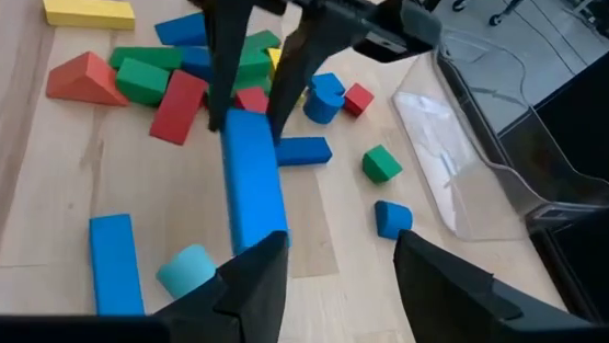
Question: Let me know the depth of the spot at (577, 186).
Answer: about 405 mm

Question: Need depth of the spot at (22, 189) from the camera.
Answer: about 243 mm

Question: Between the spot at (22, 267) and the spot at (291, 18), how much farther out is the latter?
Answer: about 291 mm

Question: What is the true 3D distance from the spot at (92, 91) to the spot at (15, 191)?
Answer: about 96 mm

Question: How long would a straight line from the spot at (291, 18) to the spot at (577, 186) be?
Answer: about 424 mm

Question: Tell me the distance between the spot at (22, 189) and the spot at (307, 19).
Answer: about 219 mm

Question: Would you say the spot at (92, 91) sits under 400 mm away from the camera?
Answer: yes

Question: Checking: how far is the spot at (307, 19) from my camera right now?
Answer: about 202 mm

